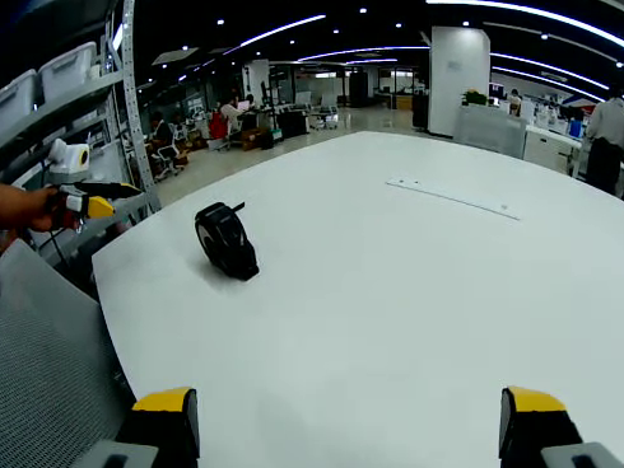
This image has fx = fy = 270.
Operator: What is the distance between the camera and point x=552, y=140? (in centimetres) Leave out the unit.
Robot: 186.6
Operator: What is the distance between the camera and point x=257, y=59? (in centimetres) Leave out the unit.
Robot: 566.2
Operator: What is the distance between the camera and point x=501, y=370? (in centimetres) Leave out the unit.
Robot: 17.2
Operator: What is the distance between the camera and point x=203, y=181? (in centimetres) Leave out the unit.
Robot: 337.0
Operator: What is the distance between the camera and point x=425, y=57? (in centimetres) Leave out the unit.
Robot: 467.9
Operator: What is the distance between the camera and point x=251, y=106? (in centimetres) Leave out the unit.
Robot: 497.2
